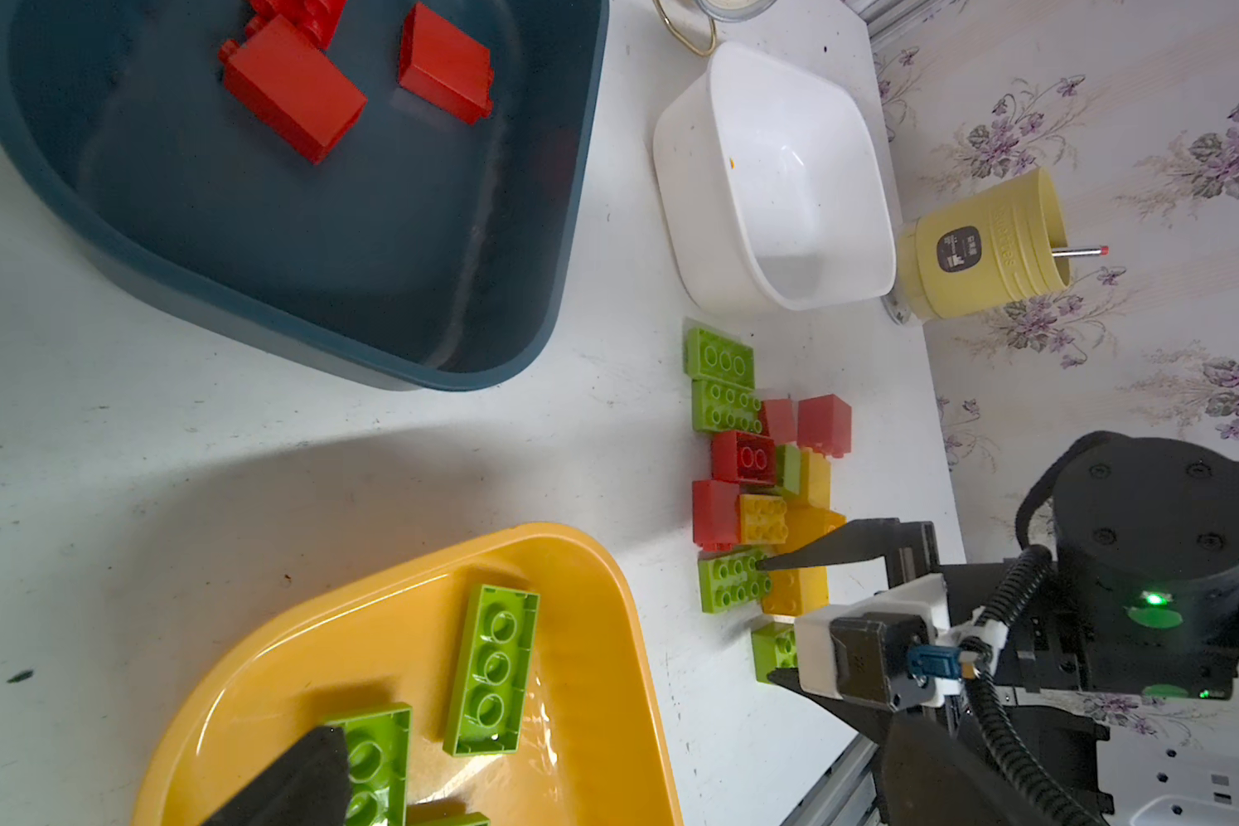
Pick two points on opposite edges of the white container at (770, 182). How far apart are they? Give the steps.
True size ≈ 19.8 cm
Edge pixels: (742, 45), (795, 310)
Size in the image = sqrt((795 - 742)^2 + (310 - 45)^2) = 270 px
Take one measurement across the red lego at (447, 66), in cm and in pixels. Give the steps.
True size ≈ 3.6 cm
Edge pixels: (426, 99), (467, 36)
Size in the image = sqrt((467 - 426)^2 + (99 - 36)^2) = 75 px
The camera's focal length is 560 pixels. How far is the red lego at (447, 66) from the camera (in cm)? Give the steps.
Distance = focal length * true size / size in the image = 560 * 3.6 / 75 = 26.9 cm
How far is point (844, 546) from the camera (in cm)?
31.1
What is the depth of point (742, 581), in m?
0.380
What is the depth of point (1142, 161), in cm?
61.6
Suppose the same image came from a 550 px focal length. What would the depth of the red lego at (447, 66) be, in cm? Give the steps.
Distance = focal length * true size / size in the image = 550 * 3.6 / 75 = 26.4 cm
